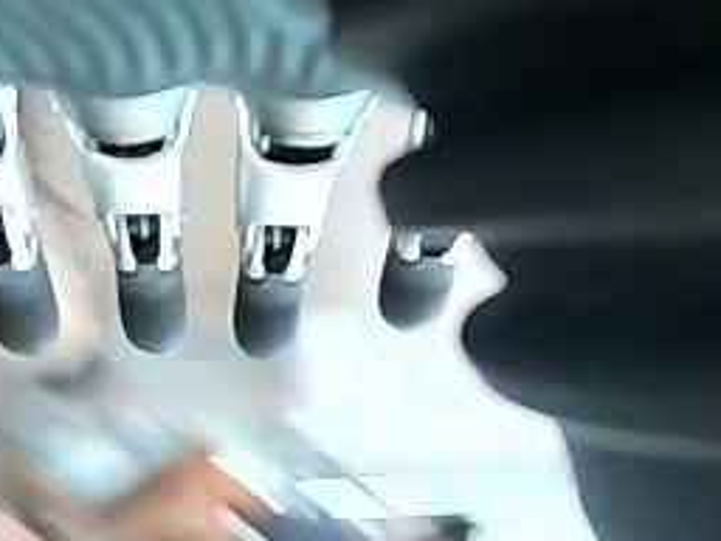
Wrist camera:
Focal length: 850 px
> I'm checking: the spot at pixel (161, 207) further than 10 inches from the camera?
no
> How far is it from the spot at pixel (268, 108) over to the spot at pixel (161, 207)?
About 1.5 inches, straight-line.
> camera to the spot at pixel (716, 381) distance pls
Around 2.9 inches.
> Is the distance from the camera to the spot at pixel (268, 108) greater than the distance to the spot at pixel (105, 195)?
no
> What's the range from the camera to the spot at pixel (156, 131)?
Depth: 5.5 inches.
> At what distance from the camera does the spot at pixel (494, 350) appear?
Close to 3.4 inches.
